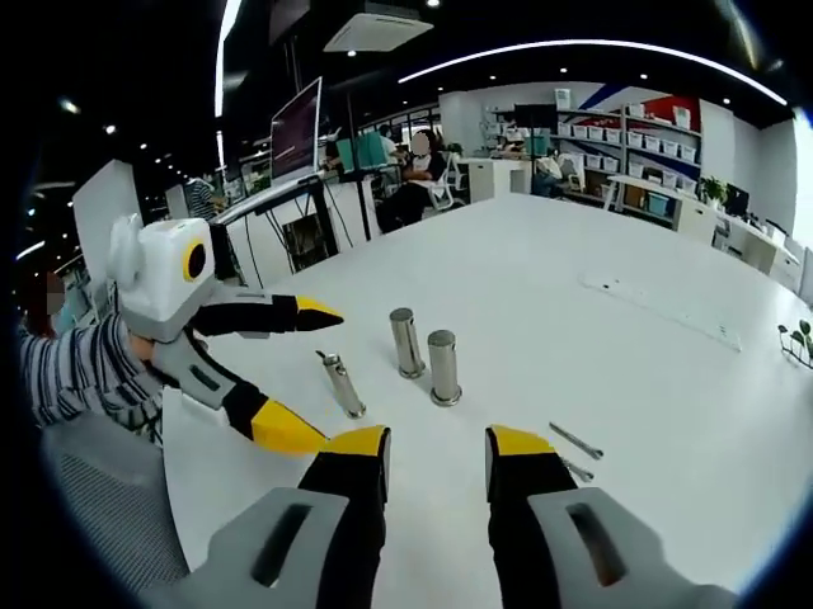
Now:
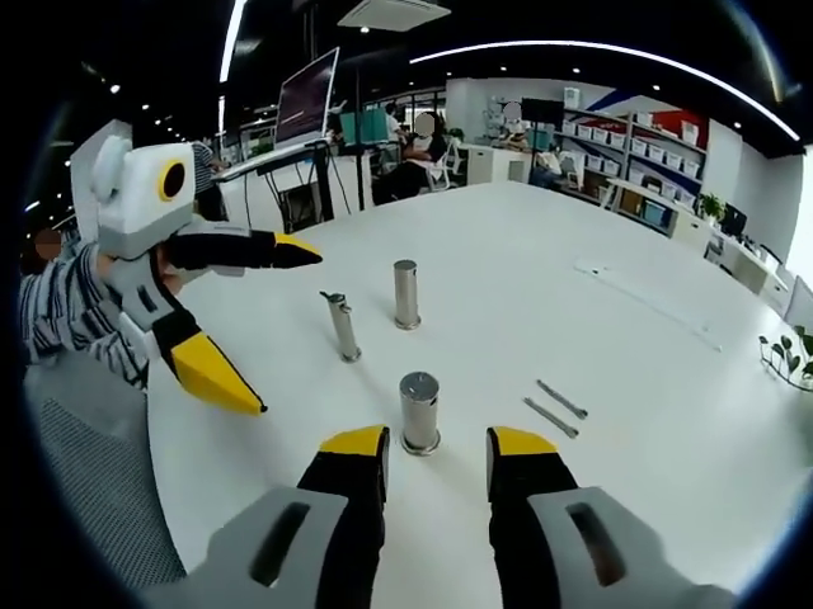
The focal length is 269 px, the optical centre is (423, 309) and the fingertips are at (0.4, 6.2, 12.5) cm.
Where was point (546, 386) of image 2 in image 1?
[559, 428]
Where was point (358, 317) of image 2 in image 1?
[361, 367]
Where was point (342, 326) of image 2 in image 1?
[342, 387]
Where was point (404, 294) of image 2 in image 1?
[404, 345]
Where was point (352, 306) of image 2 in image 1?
[347, 366]
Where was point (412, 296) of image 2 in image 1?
[412, 345]
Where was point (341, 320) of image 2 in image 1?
[339, 381]
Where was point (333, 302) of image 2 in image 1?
[329, 364]
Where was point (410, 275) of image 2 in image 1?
[408, 326]
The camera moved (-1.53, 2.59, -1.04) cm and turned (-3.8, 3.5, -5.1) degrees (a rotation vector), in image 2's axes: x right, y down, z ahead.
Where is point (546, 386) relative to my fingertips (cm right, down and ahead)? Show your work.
Match in image 1: (559, 428)
Lens distortion: too large to triangulate
Depth ≈ 20.0 cm
Right of the camera ≈ 10.2 cm
Down from the camera ≈ 6.4 cm
Offset = (right, down, depth) - fingertips = (10.2, 6.4, 20.0) - (0.4, 6.2, 12.5) = (9.8, 0.2, 7.5) cm
Between the fingers? no
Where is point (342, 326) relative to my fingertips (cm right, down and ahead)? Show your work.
Match in image 1: (342, 387)
Lens distortion: too large to triangulate
Depth ≈ 20.2 cm
Right of the camera ≈ -6.3 cm
Down from the camera ≈ 1.3 cm
Offset = (right, down, depth) - fingertips = (-6.3, 1.3, 20.2) - (0.4, 6.2, 12.5) = (-6.7, -4.9, 7.7) cm
Between the fingers? no
